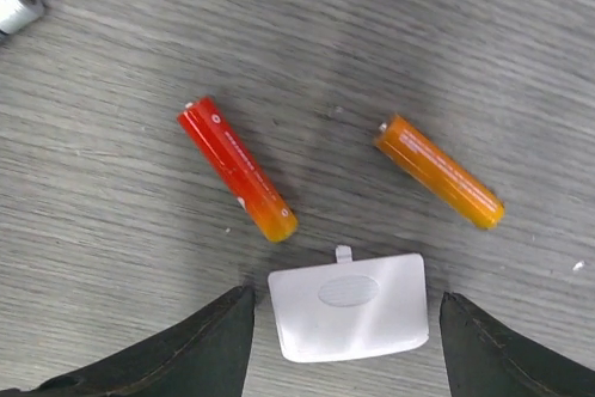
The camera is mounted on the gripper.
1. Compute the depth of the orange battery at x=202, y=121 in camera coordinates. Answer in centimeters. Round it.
12
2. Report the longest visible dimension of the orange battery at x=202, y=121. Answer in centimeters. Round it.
4
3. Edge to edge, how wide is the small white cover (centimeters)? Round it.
5
